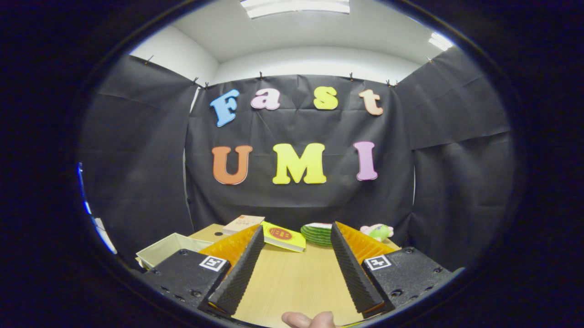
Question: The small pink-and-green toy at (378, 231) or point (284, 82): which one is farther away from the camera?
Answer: Point (284, 82) is the farther one.

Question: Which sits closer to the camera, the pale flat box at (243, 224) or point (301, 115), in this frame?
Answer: The pale flat box at (243, 224) is closer.

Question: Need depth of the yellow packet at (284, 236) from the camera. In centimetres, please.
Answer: Depth: 67.5 cm.

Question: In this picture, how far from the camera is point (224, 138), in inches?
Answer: 40.6 in, roughly.

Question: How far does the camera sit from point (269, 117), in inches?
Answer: 41.3 in.

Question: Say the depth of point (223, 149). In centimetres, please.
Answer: About 101.3 cm.

